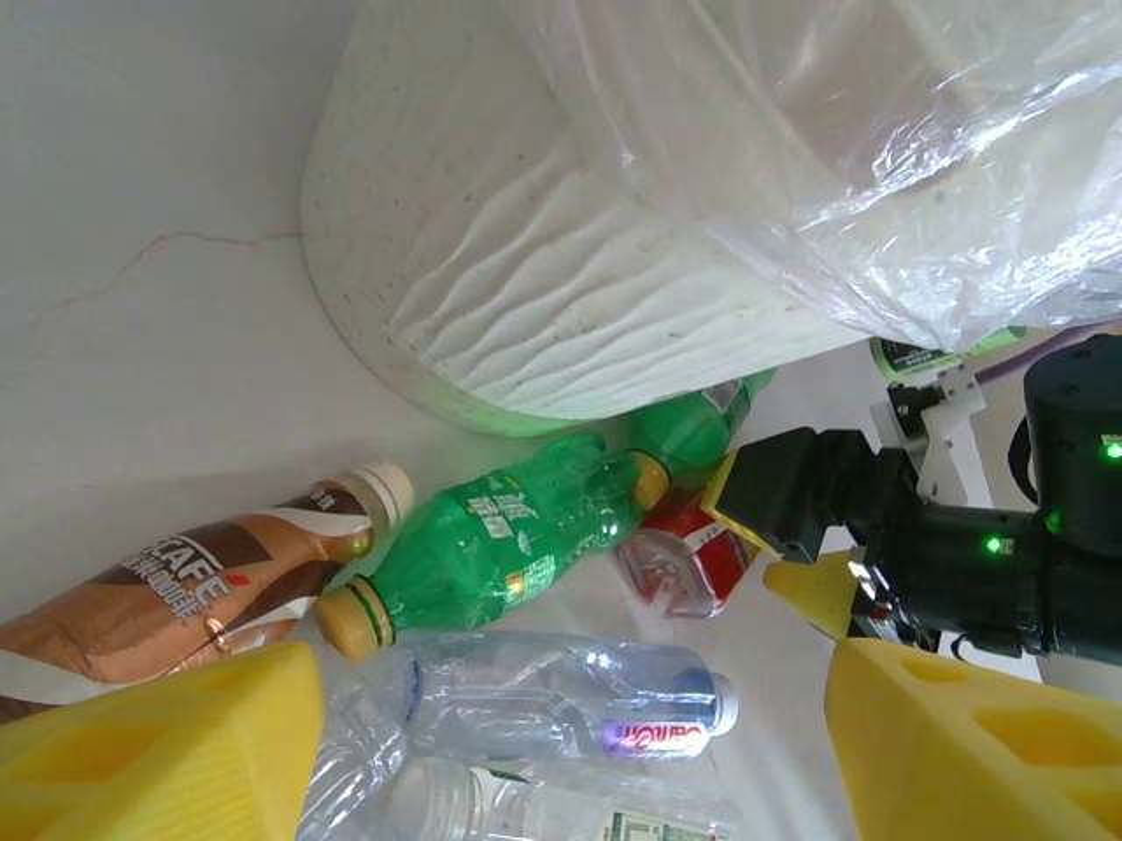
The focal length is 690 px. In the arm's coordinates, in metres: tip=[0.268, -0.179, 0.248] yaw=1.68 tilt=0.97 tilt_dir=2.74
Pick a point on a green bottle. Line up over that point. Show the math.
Green bottle: at (500, 535)
Where the gripper would land: (236, 674)
Error right in the picture ≈ 0.086 m
Error up in the picture ≈ 0.055 m
Picture right, in the arm's axes = (cos(yaw), sin(yaw)) = (cos(1.68), sin(1.68)) = (-0.109, 0.994)
Picture up, in the arm's axes = (-sin(yaw), cos(yaw)) = (-0.994, -0.109)
Move = error right × picture right + error up × picture up = 0.086 × (-0.109, 0.994) + 0.055 × (-0.994, -0.109) = (-0.064, 0.079) m
Goal = tip + move = (0.268, -0.179) + (-0.064, 0.079) = (0.204, -0.100) m
Distance to move = √((-0.064)² + 0.079²) = 0.102 m
Already lined up (within 0.02 m)? 0.102 ≥ 0.02, so no
